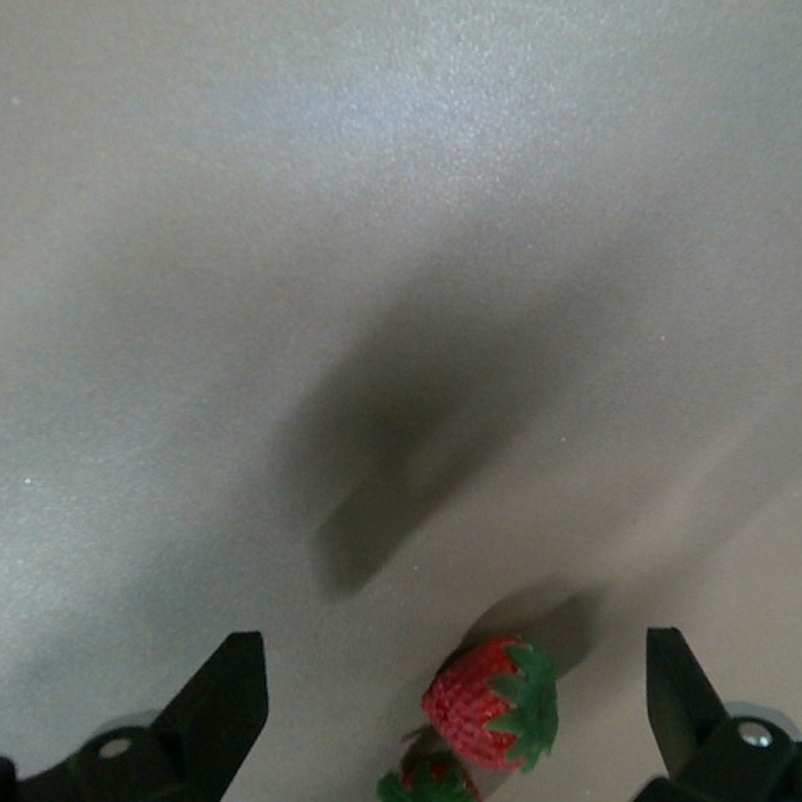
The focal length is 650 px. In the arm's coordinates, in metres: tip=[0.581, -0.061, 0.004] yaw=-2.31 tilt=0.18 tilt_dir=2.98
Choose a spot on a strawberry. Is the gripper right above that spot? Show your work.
Strawberry: pixel (489, 702)
Spot straight below the gripper: (455, 618)
Error right in the picture ≈ 0.007 m
Error up in the picture ≈ -0.012 m
Picture right, in the arm's axes = (cos(yaw), sin(yaw)) = (cos(-2.31), sin(-2.31)) = (-0.674, -0.739)
Picture up, in the arm's axes = (-sin(yaw), cos(yaw)) = (0.739, -0.674)
Move = error right · picture right + error up · picture up = 0.007 · (-0.674, -0.739) + (-0.012) · (0.739, -0.674) = (-0.014, 0.003) m
Target = tip + move = (0.581, -0.061) + (-0.014, 0.003) = (0.567, -0.058) m
Length of the move = √((-0.014)² + 0.003²) = 0.014 m
Lined up (within 0.02 m)? 0.014 < 0.02, so yes
